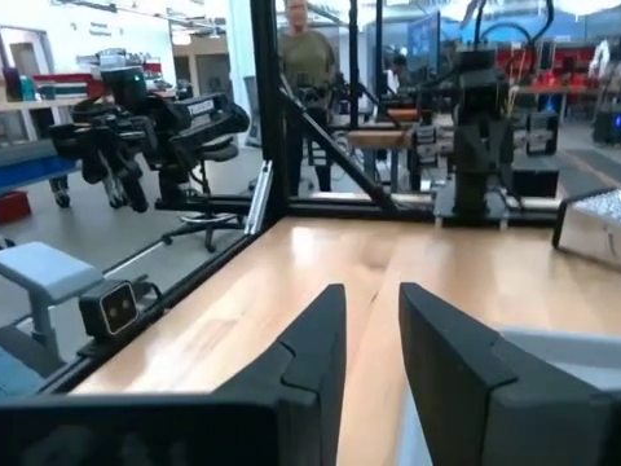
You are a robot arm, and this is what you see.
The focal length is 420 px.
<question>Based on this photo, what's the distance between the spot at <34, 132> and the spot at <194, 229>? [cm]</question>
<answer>142.8</answer>
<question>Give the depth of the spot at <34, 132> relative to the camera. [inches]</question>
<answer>127.7</answer>
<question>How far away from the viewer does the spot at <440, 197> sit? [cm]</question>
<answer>79.7</answer>
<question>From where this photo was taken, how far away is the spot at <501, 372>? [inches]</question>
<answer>2.4</answer>
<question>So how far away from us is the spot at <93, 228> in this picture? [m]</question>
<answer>3.230</answer>
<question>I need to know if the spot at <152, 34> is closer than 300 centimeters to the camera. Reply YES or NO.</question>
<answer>NO</answer>
